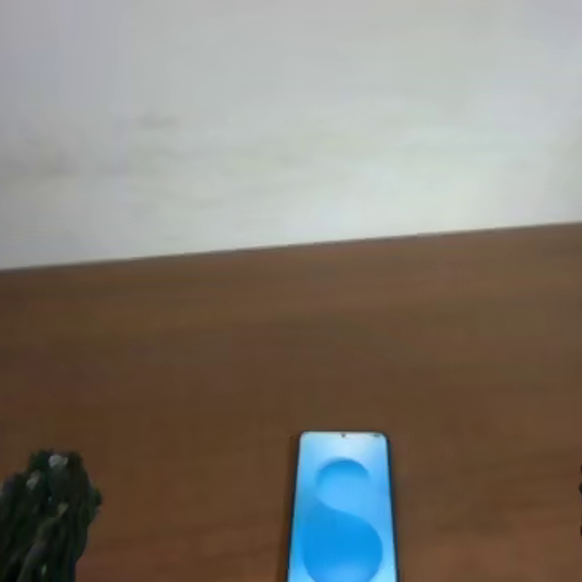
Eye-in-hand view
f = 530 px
**Question:** Up or down, in the image from the gripper's camera, to point the fingers at the phone? Answer in JSON.
**Answer:** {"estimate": "down"}

**Question:** What is the remaining forward travel for the fingers to reach the phone in cm? Answer in JSON.
**Answer:** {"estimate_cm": 18.4}

